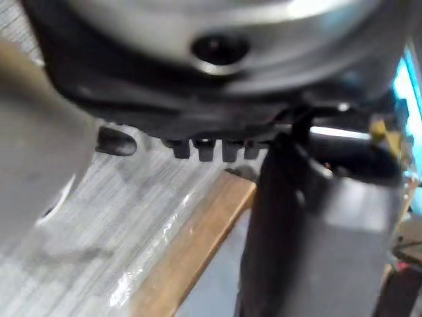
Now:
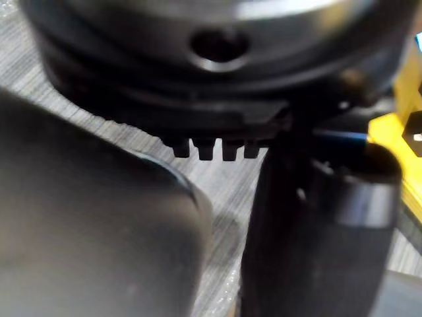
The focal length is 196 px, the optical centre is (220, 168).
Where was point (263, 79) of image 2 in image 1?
on the gripper
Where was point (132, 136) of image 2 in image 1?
hidden
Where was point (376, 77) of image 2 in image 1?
on the gripper
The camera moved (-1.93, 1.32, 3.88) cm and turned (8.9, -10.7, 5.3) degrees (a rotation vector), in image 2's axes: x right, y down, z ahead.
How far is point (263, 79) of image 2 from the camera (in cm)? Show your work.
Match in image 1: it moves with the camera, so can't triangulate
Depth ≈ 4.0 cm
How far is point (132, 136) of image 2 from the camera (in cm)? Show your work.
Match in image 1: hidden, so can't triangulate
Depth ≈ 55.4 cm
